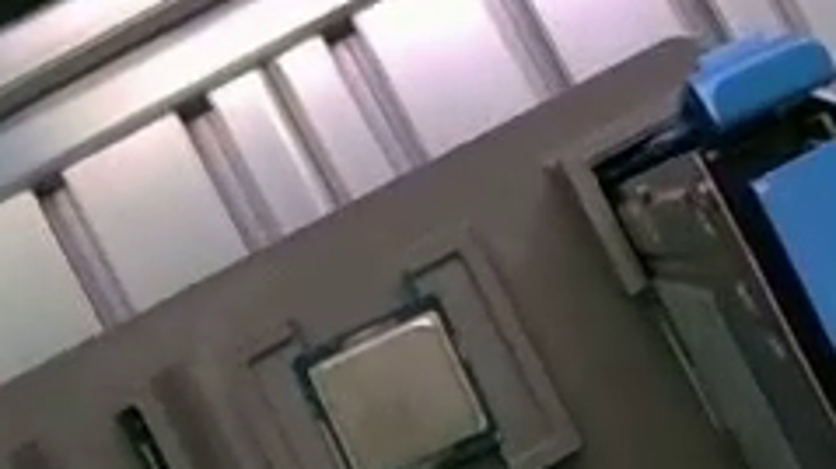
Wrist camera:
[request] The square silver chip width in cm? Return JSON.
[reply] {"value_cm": 3.3}
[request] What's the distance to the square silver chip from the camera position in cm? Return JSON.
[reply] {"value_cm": 31.2}
